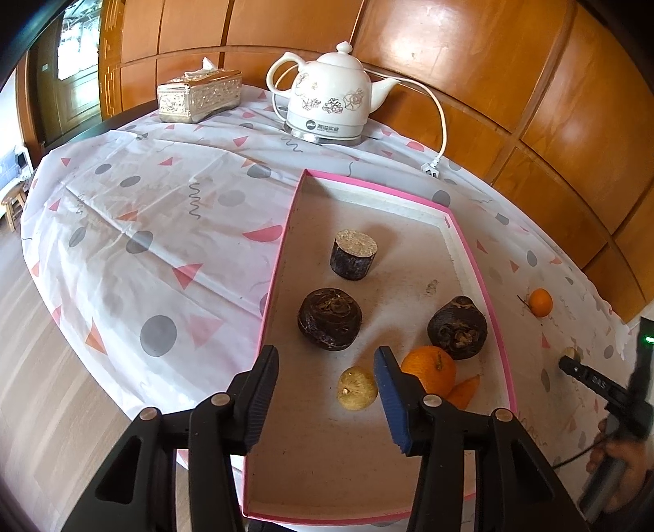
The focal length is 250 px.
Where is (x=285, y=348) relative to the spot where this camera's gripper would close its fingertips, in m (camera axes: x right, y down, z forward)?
(-0.026, 0.006, 0.028)

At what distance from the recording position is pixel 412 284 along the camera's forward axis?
21.9 centimetres

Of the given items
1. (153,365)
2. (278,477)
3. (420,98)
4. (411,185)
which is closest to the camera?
(278,477)

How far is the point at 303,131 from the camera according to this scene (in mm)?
370

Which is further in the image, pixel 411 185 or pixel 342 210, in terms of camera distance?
pixel 411 185

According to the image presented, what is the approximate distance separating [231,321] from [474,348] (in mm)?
176

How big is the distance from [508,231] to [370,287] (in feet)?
1.055

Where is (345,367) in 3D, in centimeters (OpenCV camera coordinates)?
(1.3, 5.4, 16.0)

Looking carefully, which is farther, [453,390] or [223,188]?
[223,188]

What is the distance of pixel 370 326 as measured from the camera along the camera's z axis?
0.183 m

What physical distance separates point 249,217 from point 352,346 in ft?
0.506

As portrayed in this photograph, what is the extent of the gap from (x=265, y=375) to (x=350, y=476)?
0.311 ft

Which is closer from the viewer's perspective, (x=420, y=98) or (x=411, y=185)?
(x=411, y=185)

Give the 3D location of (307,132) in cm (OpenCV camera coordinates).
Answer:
(-2.8, -25.7, 36.9)

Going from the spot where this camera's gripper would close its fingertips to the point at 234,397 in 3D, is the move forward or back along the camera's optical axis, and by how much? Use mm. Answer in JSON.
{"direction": "back", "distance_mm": 58}

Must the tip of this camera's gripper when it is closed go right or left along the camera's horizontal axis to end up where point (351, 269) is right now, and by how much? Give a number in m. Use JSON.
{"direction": "right", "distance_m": 0.021}

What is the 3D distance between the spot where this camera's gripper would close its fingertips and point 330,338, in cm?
2.0

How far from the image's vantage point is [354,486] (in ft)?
0.372

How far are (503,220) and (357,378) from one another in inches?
15.30

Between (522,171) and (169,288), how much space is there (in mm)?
616

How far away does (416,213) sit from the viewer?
11.02 inches

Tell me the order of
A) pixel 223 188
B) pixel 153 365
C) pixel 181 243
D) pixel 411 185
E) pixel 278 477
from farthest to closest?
pixel 411 185 → pixel 223 188 → pixel 181 243 → pixel 153 365 → pixel 278 477

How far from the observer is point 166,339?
0.469 ft

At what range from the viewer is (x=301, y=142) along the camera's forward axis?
1.135 feet

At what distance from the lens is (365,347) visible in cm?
17.2

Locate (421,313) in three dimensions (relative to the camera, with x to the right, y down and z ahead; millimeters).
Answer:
(82, 24, 202)

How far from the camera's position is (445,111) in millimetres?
368
